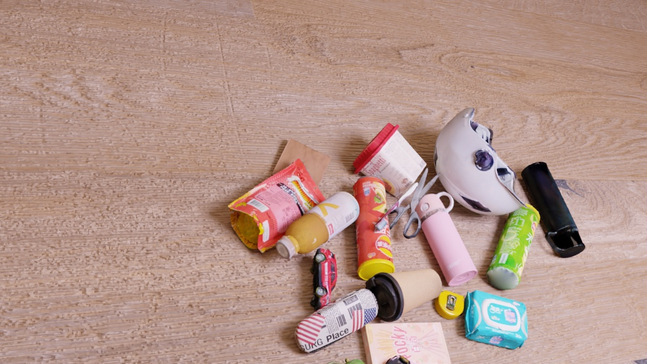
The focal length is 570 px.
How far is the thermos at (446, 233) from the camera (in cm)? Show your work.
Edges: (429, 193), (460, 285)
Actual span across the view: about 20.2 cm
Apparent span = sqrt((460 - 429)^2 + (285 - 193)^2) = 97 px
Distance from the camera = focal length * actual span / apparent span = 570 * 20.2 / 97 = 118.7 cm
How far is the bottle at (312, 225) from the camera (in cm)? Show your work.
Edges: (279, 253), (356, 199)
Actual span across the view: about 17.8 cm
Apparent span = sqrt((356 - 279)^2 + (253 - 199)^2) = 94 px
Distance from the camera = focal length * actual span / apparent span = 570 * 17.8 / 94 = 107.9 cm
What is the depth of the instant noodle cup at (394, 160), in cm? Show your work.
Edges: (399, 126), (355, 173)
Actual span across the view: about 14.0 cm
Apparent span = sqrt((399 - 355)^2 + (173 - 126)^2) = 64 px
Distance from the camera = focal length * actual span / apparent span = 570 * 14.0 / 64 = 124.7 cm
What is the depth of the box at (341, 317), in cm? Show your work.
Edges: (297, 342), (377, 300)
Actual span across the view: about 15.7 cm
Apparent span = sqrt((377 - 297)^2 + (342 - 300)^2) = 90 px
Distance from the camera = focal length * actual span / apparent span = 570 * 15.7 / 90 = 99.4 cm
